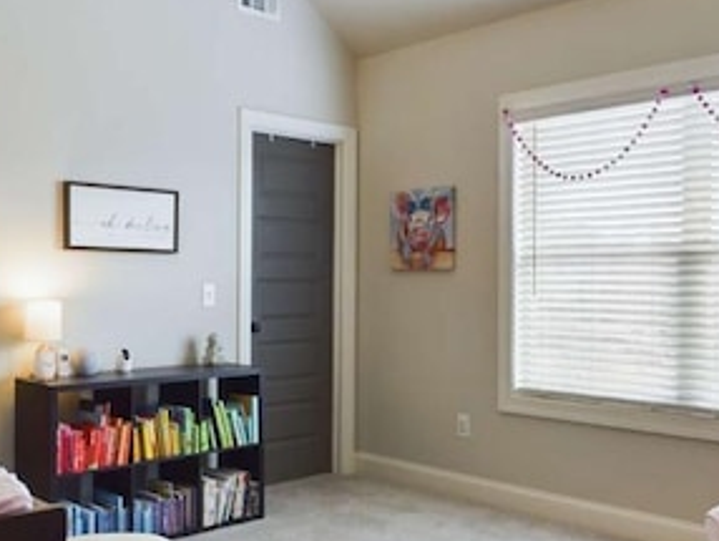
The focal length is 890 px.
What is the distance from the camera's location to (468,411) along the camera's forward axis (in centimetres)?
489

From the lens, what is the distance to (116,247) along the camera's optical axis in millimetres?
4290

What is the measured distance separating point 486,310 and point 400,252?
68cm

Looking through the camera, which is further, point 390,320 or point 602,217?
point 390,320

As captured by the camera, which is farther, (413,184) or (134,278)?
(413,184)

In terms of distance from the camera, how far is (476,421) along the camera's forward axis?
4.86 meters

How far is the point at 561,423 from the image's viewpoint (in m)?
4.47

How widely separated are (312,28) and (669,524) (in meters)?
3.27

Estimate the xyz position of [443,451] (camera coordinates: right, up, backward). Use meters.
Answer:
(0.47, -1.02, -5.01)

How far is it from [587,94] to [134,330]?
8.23 feet

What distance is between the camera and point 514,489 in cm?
464

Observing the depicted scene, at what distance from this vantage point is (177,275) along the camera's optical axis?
4.56m

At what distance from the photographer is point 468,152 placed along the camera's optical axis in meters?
4.91

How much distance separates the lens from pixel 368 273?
5.43 meters

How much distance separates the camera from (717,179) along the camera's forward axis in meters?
3.95

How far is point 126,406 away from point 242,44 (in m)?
2.04

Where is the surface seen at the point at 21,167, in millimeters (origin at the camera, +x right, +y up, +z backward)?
(-1530, 465, -3961)

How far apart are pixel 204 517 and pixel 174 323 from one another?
0.98 metres

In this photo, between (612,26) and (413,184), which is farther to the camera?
(413,184)

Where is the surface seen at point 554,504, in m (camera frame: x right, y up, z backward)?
(0.97, -1.16, -4.46)

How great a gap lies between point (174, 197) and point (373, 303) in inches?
57.8
